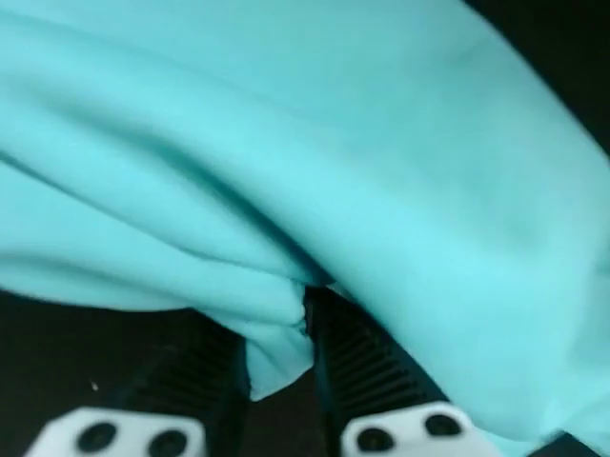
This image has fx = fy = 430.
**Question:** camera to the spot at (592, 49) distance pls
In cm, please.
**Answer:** About 15.8 cm

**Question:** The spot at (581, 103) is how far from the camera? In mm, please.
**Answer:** About 164 mm

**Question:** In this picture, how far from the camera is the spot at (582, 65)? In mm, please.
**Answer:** About 159 mm

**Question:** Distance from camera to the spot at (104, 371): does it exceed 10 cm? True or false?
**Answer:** True

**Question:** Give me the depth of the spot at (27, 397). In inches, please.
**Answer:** About 8.3 in

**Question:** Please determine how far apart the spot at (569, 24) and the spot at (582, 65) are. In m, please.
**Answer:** About 0.016 m

